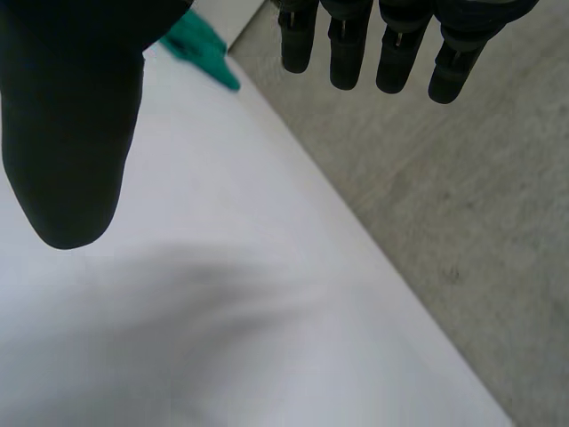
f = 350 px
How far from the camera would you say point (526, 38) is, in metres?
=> Roughly 0.557m
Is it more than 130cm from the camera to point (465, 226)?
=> No
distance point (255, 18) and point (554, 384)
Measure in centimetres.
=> Roughly 97.3cm
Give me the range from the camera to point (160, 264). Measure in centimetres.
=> Roughly 23.5cm
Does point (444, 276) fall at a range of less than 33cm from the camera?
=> No
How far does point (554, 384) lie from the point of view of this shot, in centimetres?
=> Roughly 49.3cm
